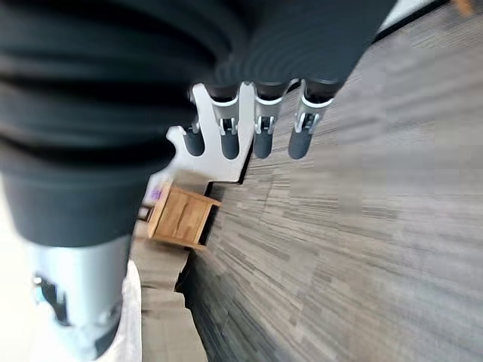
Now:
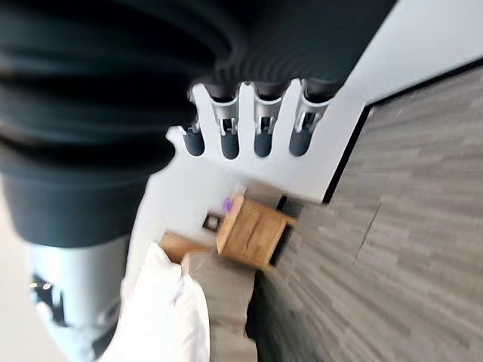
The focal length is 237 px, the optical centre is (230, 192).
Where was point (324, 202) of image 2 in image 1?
[239, 182]
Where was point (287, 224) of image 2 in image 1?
[213, 205]
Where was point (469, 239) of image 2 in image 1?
[318, 187]
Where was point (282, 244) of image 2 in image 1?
[210, 224]
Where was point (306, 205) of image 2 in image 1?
[227, 187]
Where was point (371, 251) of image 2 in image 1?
[268, 211]
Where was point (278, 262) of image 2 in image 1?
[207, 240]
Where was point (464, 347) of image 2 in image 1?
[316, 256]
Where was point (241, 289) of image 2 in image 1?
[173, 265]
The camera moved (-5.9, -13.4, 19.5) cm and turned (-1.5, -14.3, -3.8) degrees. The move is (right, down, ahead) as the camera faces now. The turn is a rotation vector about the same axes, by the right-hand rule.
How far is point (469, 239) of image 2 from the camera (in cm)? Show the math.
Match in image 1: (318, 187)
Lens distortion: small
With the camera's turn undone = (318, 187) rotated by (1.5, 14.3, 3.8) degrees = (394, 188)
Shift in x = 394 − 469 = -75 px
Pixels from centre = 394 − 230 = 164 px
Depth = (focal length × move right − pixels from centre × move ahead) / shift = (237 × (-5.9) − 164 × 19.5) / (-75) = (-1398.3 − 3198) / (-75) = -4596.3 / (-75) = 61.3 cm
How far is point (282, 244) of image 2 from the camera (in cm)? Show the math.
Match in image 1: (210, 224)
Lens distortion: small
With the camera's turn undone = (210, 224) rotated by (1.5, 14.3, 3.8) degrees = (268, 219)
Shift in y = 219 − 244 = -25 px
Pixels from centre = 219 − 192 = 27 px
Depth = (focal length × move down − pixels from centre × move ahead) / shift = (237 × (-13.4) − 27 × 19.5) / (-25) = (-3175.8 − 526.5) / (-25) = -3702.3 / (-25) = 148.1 cm
